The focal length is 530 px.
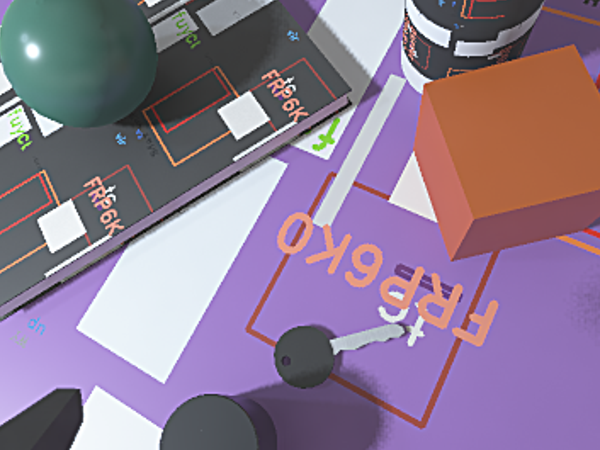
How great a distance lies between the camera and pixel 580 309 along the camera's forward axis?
21.8cm

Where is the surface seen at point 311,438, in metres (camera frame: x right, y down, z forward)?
(0.004, 0.084, 0.215)

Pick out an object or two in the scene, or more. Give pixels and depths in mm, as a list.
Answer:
- key (320, 352): 222 mm
- block (519, 153): 184 mm
- ball (77, 50): 202 mm
- book (141, 165): 248 mm
- cylinder (216, 449): 180 mm

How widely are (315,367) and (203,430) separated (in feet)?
0.181

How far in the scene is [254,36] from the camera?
0.264 meters

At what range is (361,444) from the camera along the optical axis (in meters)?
0.212

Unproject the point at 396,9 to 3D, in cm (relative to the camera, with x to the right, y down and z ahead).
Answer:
(5.0, -11.3, 27.5)

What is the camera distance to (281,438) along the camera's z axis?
0.216m

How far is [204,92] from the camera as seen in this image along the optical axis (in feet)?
0.843

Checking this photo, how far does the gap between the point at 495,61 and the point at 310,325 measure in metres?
0.135

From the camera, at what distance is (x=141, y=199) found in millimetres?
242

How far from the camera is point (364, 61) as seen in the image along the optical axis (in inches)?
10.52

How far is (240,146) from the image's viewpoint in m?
0.245
